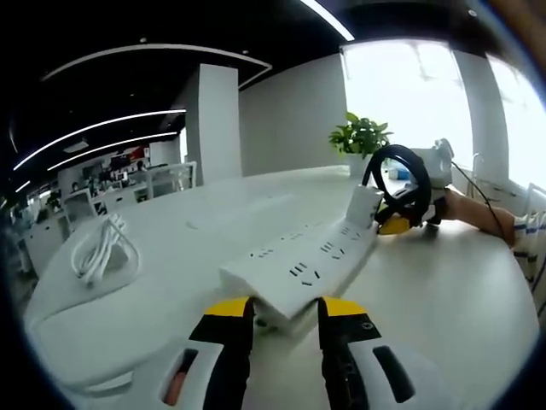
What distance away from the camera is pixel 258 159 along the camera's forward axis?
335.2 cm

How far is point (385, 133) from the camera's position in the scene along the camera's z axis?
0.79m

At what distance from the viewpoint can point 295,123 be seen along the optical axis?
2638 millimetres

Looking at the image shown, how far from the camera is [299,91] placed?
2395 mm

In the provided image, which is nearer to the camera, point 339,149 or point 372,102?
point 339,149

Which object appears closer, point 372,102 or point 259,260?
point 259,260

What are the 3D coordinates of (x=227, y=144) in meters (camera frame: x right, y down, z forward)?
(-0.852, -1.112, 2.629)

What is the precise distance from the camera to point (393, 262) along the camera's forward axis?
0.18m

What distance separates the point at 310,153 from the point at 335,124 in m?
0.61

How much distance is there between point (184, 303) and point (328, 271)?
134 mm

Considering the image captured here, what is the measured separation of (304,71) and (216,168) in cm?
213.4

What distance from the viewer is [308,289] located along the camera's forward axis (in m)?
0.12

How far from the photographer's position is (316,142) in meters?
2.53

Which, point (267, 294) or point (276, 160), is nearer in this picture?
point (267, 294)

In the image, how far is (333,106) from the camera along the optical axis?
2156 millimetres

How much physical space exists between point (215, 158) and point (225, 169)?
0.25 m

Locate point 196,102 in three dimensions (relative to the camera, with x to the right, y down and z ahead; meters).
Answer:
(-1.290, -1.724, 2.147)
